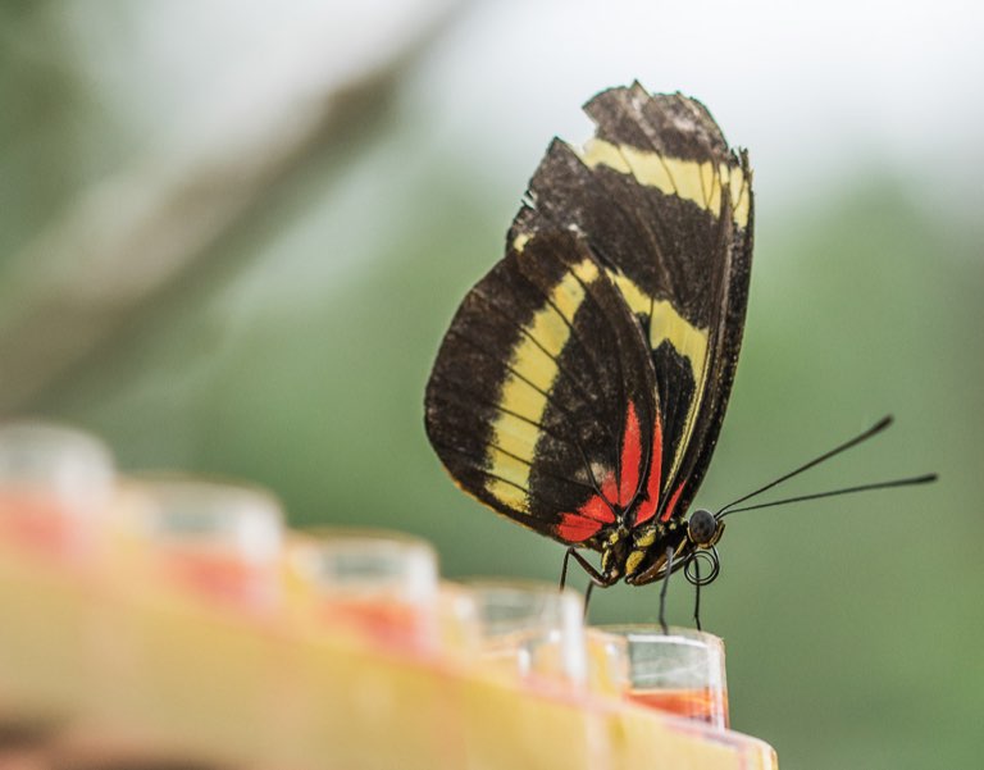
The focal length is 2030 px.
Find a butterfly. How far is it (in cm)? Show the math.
Position in the image: (610, 345)
Opposite edges: (564, 575), (652, 95)
Apparent size = √((652 - 564)² + (575 - 95)²) = 488 px
Real size ≈ 4.2 cm
Distance = focal length × real size / apparent size = 2030 × 4.2 / 488 = 17.5 cm
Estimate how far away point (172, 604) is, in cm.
7.9
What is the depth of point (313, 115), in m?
0.147
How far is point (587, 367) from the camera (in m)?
0.177
